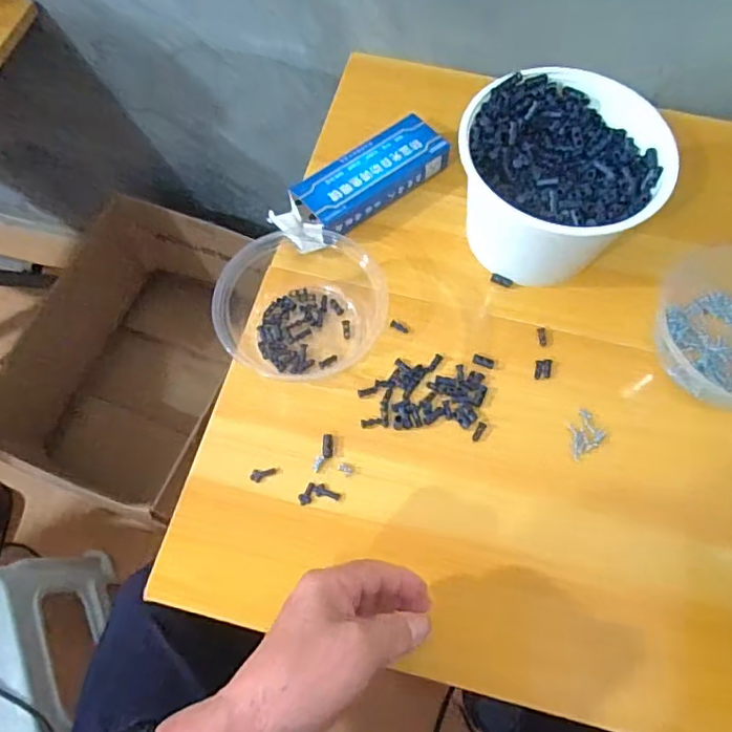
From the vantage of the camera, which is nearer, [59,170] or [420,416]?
[420,416]

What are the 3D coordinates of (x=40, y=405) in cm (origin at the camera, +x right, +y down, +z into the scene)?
(-51.9, 6.3, 94.3)

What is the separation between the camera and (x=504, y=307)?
531mm

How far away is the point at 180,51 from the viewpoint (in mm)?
734

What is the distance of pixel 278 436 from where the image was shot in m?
0.48

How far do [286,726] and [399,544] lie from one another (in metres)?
0.18

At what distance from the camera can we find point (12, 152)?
102.8 centimetres

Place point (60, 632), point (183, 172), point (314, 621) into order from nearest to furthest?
point (314, 621), point (60, 632), point (183, 172)

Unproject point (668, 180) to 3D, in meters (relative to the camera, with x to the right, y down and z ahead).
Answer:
(0.230, -0.141, 0.450)

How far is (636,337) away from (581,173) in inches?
5.71

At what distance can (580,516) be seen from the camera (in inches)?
18.46

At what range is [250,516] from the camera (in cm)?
45.8

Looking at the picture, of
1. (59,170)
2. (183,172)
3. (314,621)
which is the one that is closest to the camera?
(314,621)

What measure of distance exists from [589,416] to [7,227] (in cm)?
116.9

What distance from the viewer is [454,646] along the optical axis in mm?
447

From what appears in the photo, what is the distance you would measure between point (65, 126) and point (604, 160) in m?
0.92

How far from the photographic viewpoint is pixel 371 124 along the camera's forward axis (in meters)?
0.63

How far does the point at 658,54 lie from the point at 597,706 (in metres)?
0.60

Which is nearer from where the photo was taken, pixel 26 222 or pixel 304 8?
pixel 304 8

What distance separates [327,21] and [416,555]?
54.9 cm

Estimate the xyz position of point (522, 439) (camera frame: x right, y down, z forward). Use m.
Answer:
(0.127, 0.060, 0.479)

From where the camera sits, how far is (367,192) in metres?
0.55

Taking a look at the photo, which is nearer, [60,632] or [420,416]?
[420,416]
